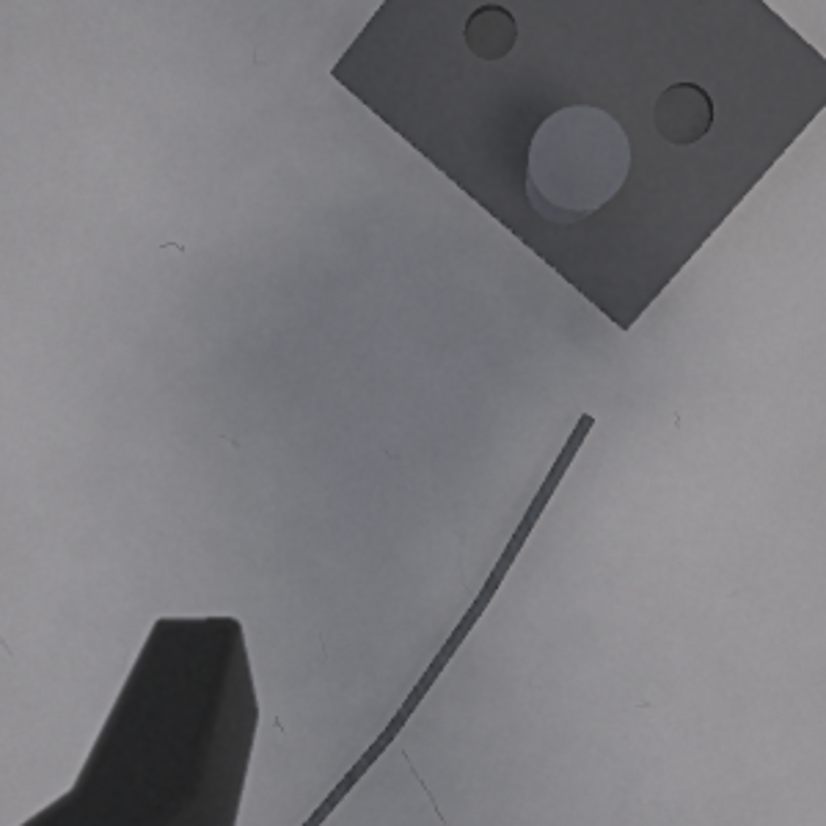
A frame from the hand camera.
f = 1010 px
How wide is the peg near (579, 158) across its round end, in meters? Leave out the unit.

0.018

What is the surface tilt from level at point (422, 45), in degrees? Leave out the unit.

0

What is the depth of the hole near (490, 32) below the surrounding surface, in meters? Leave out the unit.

0.006

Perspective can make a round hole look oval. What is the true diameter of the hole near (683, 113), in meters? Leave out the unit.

0.014

